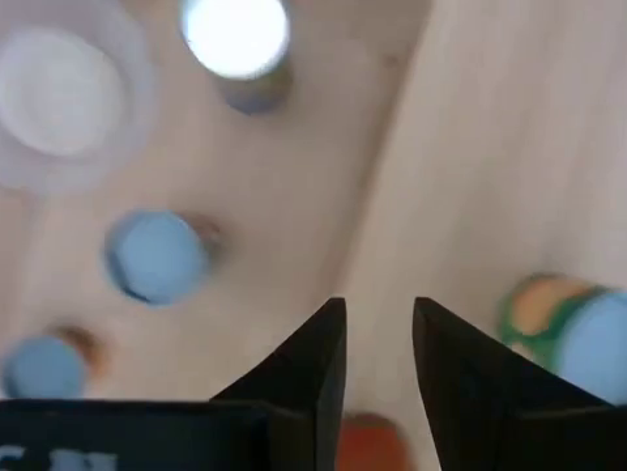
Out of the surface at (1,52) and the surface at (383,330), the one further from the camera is the surface at (1,52).
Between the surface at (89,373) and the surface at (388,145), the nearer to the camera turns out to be the surface at (388,145).
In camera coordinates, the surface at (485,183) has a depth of 23 cm.
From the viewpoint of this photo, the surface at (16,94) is 35 cm away.
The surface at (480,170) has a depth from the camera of 23 cm.
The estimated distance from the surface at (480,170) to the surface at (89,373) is 33 cm.
